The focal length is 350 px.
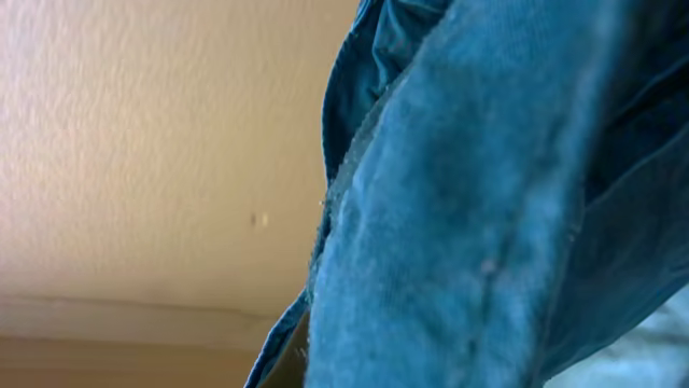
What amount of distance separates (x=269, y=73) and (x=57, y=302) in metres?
0.365

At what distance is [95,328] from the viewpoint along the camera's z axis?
0.391 m

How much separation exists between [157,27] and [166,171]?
0.121 metres

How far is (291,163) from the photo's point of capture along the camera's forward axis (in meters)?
0.320

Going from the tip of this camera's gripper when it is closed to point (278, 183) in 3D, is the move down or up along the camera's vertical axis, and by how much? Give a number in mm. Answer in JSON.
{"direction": "up", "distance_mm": 44}

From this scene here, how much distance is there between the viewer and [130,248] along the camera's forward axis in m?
0.358

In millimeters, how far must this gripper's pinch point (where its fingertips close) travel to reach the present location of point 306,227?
281

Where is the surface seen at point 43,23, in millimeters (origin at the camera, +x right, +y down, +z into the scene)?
(-209, -119, 239)

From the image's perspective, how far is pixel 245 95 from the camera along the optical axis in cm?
27.5

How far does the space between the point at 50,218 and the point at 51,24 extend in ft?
0.594

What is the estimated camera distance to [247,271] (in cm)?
40.4

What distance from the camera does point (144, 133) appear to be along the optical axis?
0.285 m

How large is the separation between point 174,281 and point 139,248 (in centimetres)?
6.1

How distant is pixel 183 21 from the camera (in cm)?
23.9

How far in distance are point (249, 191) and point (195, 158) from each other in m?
0.056

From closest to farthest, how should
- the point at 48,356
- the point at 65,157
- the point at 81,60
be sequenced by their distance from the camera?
the point at 81,60, the point at 65,157, the point at 48,356

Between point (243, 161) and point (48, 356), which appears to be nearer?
point (243, 161)

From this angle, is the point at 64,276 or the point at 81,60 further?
the point at 64,276

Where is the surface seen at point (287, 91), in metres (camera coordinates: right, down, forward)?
(-0.046, -0.082, 0.277)

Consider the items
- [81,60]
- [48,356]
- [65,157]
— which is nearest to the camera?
[81,60]

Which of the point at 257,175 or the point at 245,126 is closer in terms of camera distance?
the point at 245,126

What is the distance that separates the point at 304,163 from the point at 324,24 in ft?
0.394

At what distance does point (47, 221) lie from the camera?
0.328 metres

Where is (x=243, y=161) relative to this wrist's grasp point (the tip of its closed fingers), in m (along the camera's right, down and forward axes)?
(-0.090, -0.064, 0.216)

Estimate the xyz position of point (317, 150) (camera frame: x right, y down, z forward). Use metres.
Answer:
(-0.026, -0.040, 0.316)

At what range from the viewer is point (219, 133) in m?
0.292
